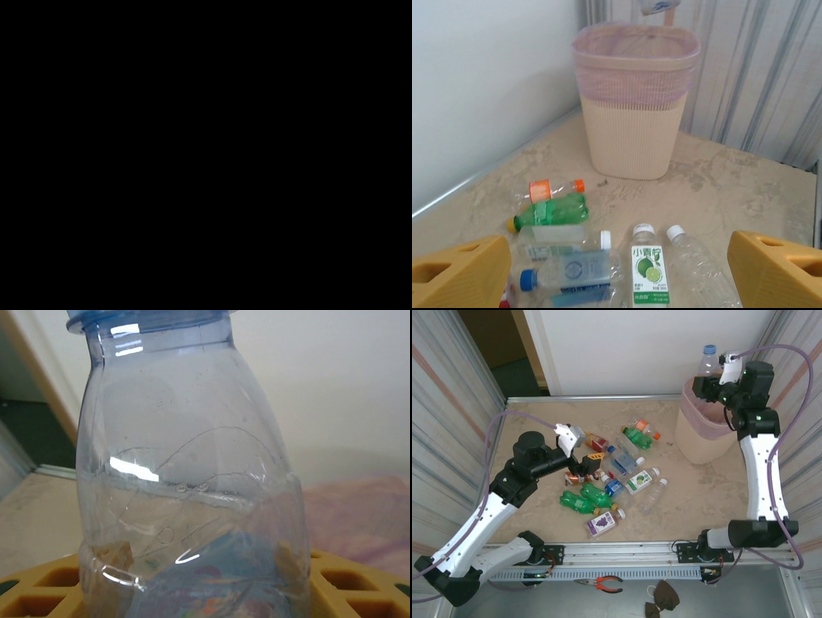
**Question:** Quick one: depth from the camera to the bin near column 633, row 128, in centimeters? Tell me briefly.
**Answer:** 50 cm.

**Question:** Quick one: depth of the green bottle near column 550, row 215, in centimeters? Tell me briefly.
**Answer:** 47 cm.

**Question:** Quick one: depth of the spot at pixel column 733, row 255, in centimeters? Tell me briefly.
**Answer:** 9 cm.

